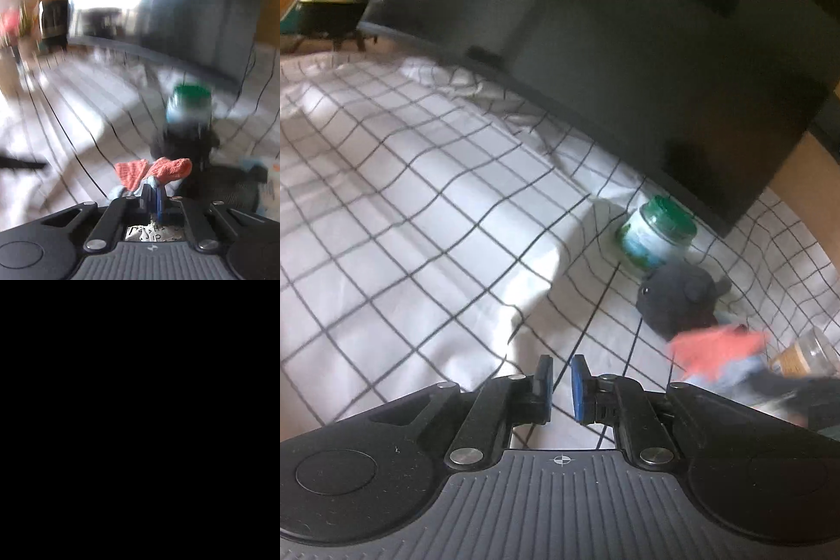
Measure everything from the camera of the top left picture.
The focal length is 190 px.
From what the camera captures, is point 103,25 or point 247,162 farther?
point 103,25

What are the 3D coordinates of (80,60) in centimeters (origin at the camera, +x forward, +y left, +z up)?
(51.9, 18.2, 24.1)

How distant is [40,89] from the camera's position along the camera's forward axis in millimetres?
482

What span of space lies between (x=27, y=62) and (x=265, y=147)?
39.33 inches

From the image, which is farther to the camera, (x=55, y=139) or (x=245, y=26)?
(x=55, y=139)

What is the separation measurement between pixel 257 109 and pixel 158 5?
0.286m

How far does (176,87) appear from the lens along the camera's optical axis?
11.83 inches

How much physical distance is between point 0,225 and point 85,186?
14.0cm

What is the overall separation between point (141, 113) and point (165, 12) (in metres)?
0.211

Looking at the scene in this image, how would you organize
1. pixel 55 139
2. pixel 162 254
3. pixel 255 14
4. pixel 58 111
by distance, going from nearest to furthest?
pixel 162 254, pixel 255 14, pixel 55 139, pixel 58 111

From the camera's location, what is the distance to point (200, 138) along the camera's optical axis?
225mm

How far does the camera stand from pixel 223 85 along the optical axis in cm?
27.7

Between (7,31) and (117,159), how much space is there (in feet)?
3.259

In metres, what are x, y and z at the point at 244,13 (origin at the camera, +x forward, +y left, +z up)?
(0.198, -0.149, 0.187)

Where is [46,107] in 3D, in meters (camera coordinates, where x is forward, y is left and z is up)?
(0.398, 0.219, 0.076)

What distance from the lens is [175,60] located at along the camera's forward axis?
13.27 inches

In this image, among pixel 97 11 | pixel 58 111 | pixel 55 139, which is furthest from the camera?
pixel 97 11

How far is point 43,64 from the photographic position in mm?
627

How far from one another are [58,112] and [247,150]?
0.367m

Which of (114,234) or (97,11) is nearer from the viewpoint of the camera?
(114,234)

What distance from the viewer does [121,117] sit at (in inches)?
12.46

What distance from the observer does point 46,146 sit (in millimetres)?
294

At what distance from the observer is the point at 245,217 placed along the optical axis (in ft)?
0.213
